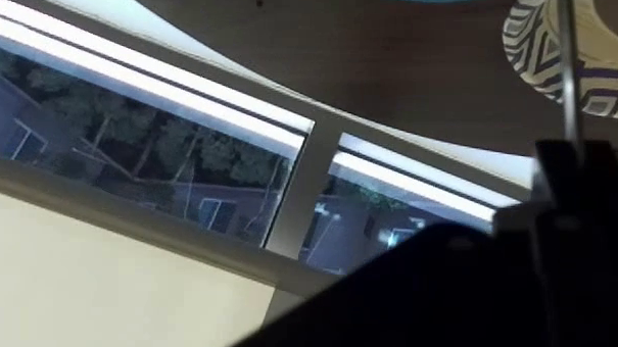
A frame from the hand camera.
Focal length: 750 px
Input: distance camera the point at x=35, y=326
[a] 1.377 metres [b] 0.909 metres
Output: b
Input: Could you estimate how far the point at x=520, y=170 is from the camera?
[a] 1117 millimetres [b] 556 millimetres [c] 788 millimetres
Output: a
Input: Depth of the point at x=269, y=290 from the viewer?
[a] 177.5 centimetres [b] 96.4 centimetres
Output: b
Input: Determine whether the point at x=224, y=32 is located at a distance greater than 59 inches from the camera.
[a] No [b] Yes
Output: a
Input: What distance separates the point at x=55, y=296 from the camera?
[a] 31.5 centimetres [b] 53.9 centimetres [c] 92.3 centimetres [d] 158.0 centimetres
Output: c
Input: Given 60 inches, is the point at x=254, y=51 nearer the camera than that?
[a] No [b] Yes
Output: b
